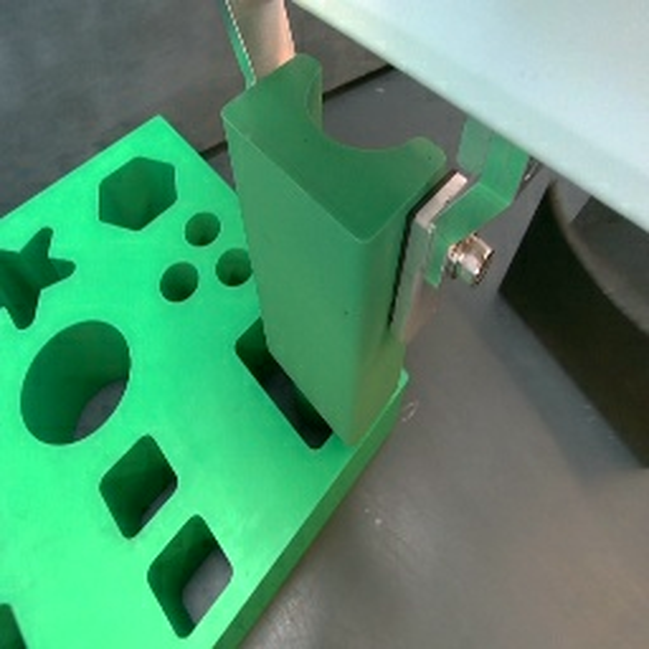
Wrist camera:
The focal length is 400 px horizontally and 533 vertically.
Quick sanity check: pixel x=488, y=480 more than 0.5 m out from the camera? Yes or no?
no
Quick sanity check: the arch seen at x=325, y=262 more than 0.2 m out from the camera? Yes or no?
no
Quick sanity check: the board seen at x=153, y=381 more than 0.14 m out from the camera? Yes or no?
yes
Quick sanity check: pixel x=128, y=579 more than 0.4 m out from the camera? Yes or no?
no
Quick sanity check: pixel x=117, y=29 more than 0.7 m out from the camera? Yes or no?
no
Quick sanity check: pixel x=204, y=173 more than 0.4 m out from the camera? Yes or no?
no
